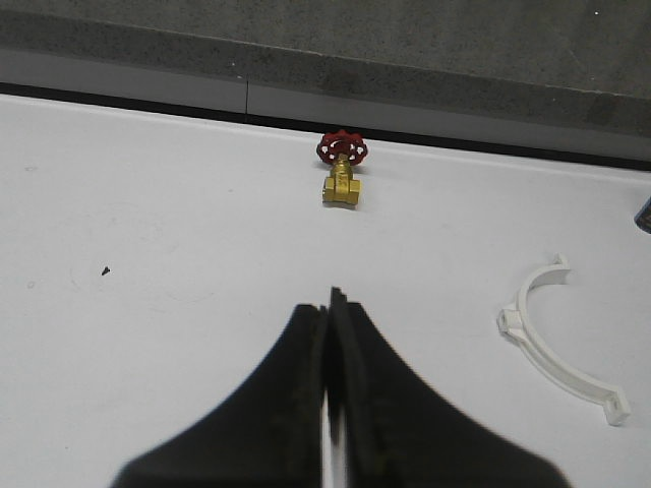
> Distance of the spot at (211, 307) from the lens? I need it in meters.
0.385 m
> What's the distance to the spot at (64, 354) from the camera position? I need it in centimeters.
34.2 cm
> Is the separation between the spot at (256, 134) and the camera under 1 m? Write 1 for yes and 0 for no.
1
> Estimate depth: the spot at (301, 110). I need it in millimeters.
564 mm
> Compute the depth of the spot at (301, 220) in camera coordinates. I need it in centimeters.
47.0 cm
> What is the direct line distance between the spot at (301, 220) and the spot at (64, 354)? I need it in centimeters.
22.1 cm
